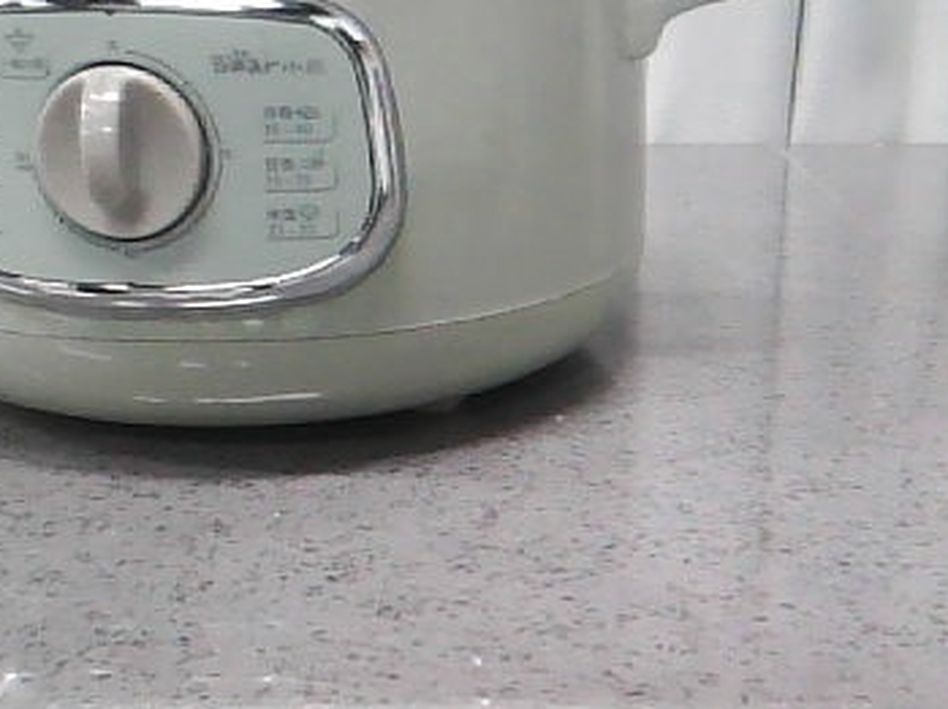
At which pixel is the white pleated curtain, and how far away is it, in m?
(889, 4), 0.811 m
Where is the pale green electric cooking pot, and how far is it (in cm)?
(110, 175), 29.6 cm
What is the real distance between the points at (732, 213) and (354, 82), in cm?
57.2
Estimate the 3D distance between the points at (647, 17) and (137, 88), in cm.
15.1
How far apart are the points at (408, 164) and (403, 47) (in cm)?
2.7
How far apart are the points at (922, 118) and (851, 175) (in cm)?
5.8
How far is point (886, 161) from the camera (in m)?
0.844
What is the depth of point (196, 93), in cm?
30.4
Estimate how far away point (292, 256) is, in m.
0.317
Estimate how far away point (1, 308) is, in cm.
33.8
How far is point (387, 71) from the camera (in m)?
0.318
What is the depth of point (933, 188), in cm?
85.1
